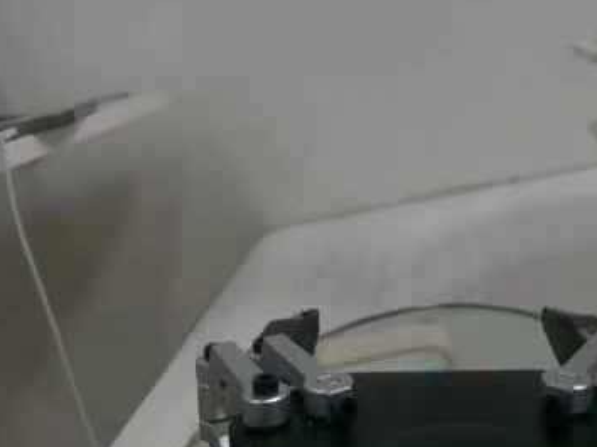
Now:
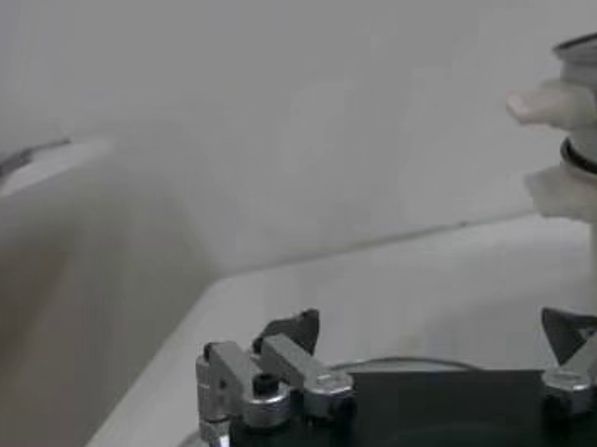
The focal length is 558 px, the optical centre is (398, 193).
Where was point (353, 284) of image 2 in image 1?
[405, 237]
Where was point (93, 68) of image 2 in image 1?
[150, 23]
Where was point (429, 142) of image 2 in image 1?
[481, 96]
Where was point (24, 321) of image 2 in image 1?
[90, 270]
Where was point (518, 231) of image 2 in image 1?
[572, 187]
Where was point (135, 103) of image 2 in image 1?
[191, 58]
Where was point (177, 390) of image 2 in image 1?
[239, 332]
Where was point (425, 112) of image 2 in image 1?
[478, 65]
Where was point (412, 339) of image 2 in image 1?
[467, 288]
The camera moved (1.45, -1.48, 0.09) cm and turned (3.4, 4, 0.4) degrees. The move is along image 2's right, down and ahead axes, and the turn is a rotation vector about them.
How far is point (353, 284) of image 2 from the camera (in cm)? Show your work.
Same point in image 1: (405, 237)
Lens distortion: small
With the camera's turn undone = (405, 237) rotated by (-3.4, -4, -0.4) degrees = (366, 271)
Parallax in x = 366 - 353 = 13 px
Pixels from centre = 366 - 398 = -32 px
Depth = (focal length × move right - pixels from centre × move ahead) / parallax = (558 × 1.45 - (-32) × 0.09) / 13 = (809.1 - (-2.88)) / 13 = 811.98 / 13 = 62.5 cm
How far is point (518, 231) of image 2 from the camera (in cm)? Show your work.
Same point in image 1: (572, 187)
Lens distortion: small
With the camera's turn undone = (572, 187) rotated by (-3.4, -4, -0.4) degrees = (530, 219)
Parallax in x = 530 - 518 = 12 px
Pixels from centre = 530 - 398 = 132 px
Depth = (focal length × move right - pixels from centre × move ahead) / parallax = (558 × 1.45 - 132 × 0.09) / 12 = (809.1 - 11.88) / 12 = 797.22 / 12 = 66.4 cm
